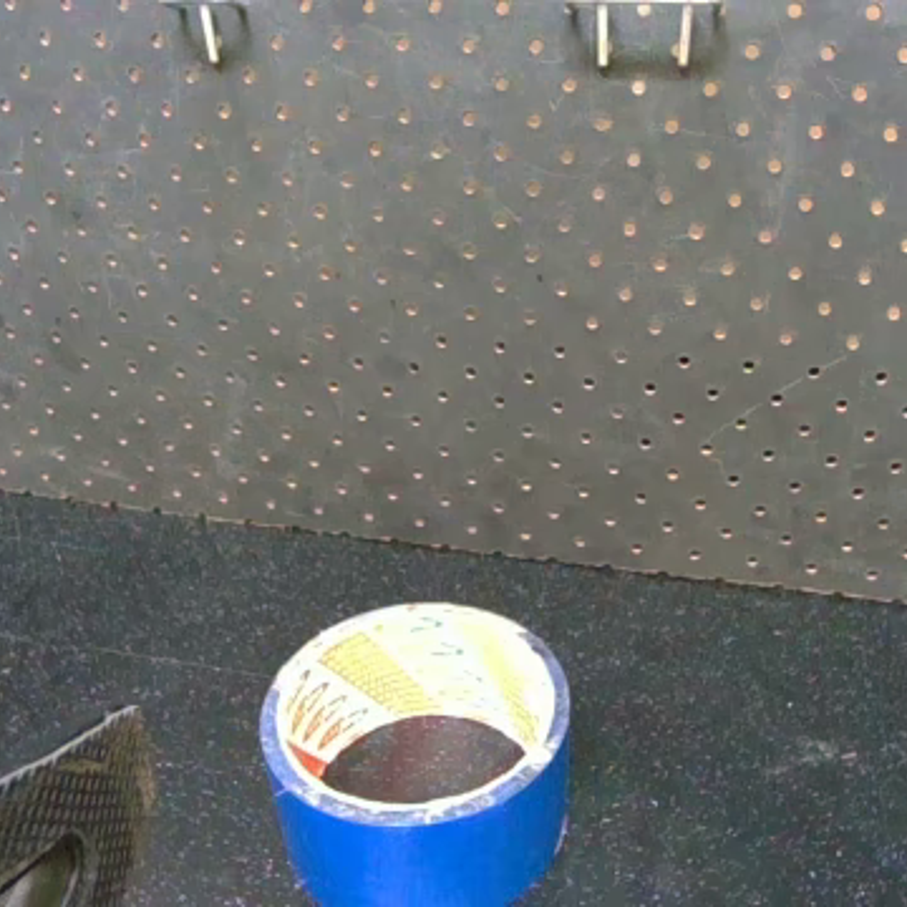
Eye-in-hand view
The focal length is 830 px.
The way the blue tape roll at x=462, y=852 must go, vertically in the frame, to land at the perforated board at x=850, y=313 is up.
The blue tape roll at x=462, y=852 is, relative to the gripper in this image, on the left.
If the robot picked up the perforated board at x=850, y=313, it would carry it to the blue tape roll at x=462, y=852 by moving it to the left in the frame.
